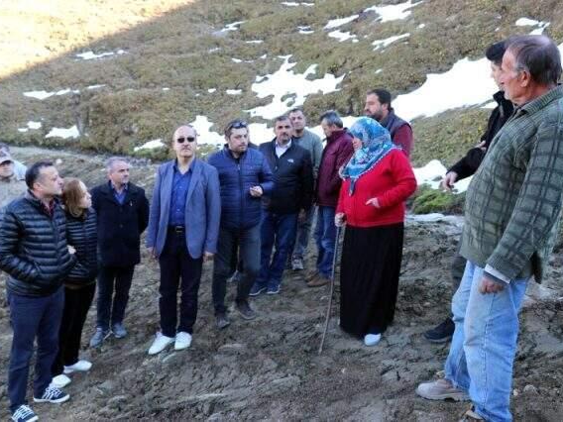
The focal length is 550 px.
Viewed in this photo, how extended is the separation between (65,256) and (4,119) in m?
21.8

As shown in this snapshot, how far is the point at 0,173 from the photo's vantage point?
6610 millimetres

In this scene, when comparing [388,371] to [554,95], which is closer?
[554,95]

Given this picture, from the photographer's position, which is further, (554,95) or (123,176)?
(123,176)

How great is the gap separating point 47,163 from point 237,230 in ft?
7.02

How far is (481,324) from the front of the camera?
3359 millimetres

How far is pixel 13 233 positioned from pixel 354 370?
3248 mm

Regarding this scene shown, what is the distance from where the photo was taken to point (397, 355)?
205 inches

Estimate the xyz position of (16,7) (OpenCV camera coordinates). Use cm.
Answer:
(-1680, -1291, 3436)

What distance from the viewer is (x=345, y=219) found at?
556 cm

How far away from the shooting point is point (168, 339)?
6.06 m

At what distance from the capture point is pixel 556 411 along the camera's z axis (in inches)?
154

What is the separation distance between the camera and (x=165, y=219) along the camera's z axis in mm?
5624

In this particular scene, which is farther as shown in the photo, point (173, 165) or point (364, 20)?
point (364, 20)

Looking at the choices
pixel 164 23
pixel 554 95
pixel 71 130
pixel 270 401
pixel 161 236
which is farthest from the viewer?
pixel 164 23

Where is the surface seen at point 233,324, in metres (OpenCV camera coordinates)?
(-0.56, 1.33, 6.40)

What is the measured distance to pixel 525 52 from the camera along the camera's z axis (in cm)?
295

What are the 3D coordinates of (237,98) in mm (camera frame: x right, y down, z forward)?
(-1779, -4531, 22003)

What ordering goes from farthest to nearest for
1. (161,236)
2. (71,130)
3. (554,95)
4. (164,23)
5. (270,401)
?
(164,23) → (71,130) → (161,236) → (270,401) → (554,95)

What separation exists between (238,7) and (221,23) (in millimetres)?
1989

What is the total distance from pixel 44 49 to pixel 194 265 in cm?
2956

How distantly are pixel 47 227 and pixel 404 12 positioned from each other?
21558 millimetres

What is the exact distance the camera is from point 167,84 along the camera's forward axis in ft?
81.9
